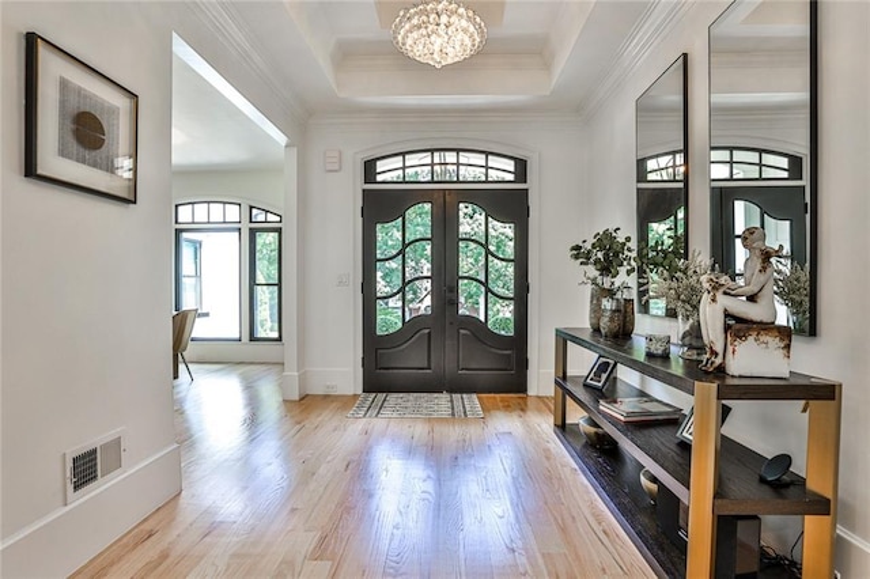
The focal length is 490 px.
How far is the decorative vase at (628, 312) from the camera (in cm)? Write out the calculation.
Edges: (629, 287), (628, 337)
True span ≈ 28.4 cm
Apparent span = √((629 - 628)² + (337 - 287)²) = 50 px
Distance from the camera = focal length × true span / apparent span = 490 × 28.4 / 50 = 278.3 cm
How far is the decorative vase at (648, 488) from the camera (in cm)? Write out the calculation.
Edges: (640, 471), (656, 498)
True span ≈ 14.0 cm
Apparent span = √((656 - 640)² + (498 - 471)²) = 31 px
Distance from the camera = focal length × true span / apparent span = 490 × 14.0 / 31 = 221.3 cm
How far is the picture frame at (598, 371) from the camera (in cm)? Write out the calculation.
Edges: (609, 358), (591, 388)
True span ≈ 21.9 cm
Apparent span = √((609 - 591)² + (388 - 358)²) = 35 px
Distance from the camera = focal length × true span / apparent span = 490 × 21.9 / 35 = 306.6 cm
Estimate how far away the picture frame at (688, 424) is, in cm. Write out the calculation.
Edges: (675, 436), (730, 406)
True span ≈ 26.3 cm
Apparent span = √((730 - 675)² + (436 - 406)²) = 63 px
Distance from the camera = focal length × true span / apparent span = 490 × 26.3 / 63 = 204.6 cm
